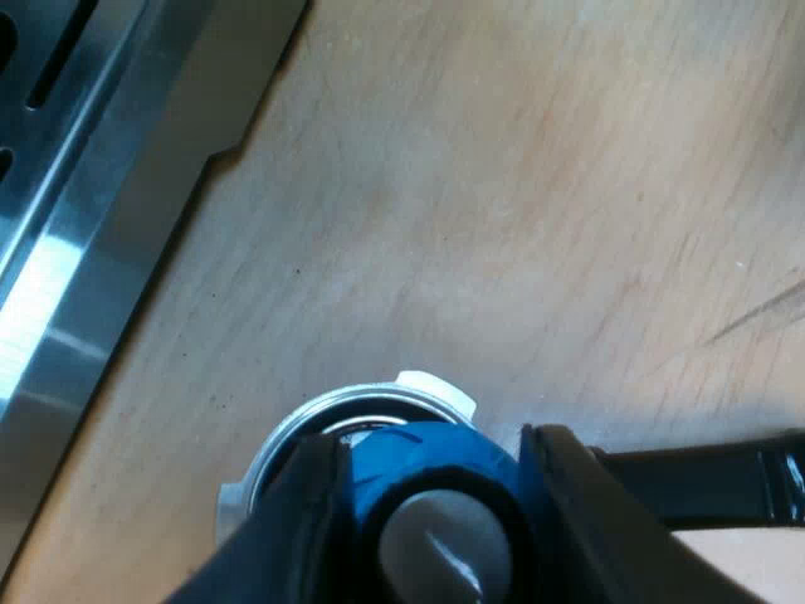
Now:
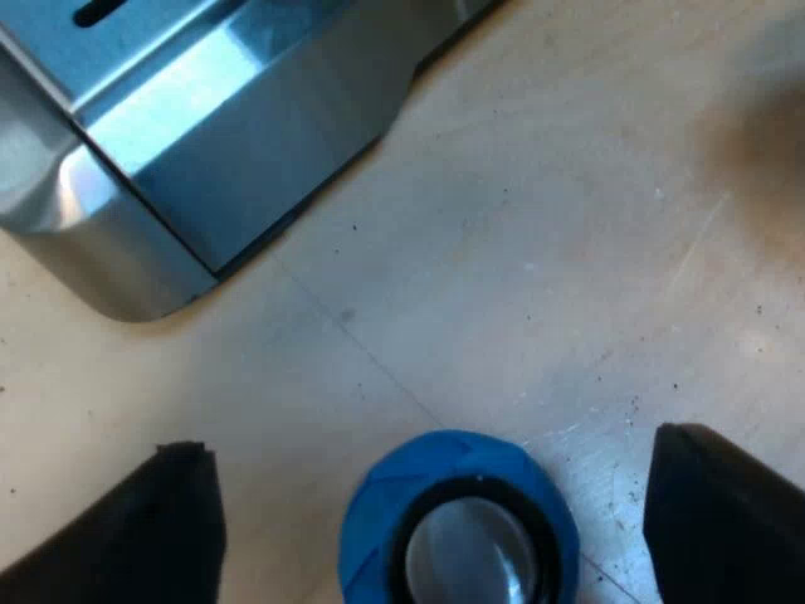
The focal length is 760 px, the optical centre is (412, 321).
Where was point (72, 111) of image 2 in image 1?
out of view
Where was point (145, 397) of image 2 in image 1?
out of view
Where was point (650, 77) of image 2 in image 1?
[196, 507]
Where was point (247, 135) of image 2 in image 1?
out of view
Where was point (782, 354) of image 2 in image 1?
out of view
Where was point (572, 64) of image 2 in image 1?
[128, 524]
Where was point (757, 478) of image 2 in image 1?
on the gripper
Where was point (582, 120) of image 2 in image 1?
[153, 573]
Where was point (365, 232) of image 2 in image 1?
out of view
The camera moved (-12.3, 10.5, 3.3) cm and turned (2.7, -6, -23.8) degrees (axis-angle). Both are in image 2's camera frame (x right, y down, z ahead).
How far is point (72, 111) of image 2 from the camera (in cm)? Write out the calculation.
In image 1: out of view, so can't triangulate
Depth by eye ≈ 13.7 cm
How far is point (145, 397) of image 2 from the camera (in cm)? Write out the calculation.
In image 1: out of view, so can't triangulate
Depth by eye ≈ 18.1 cm
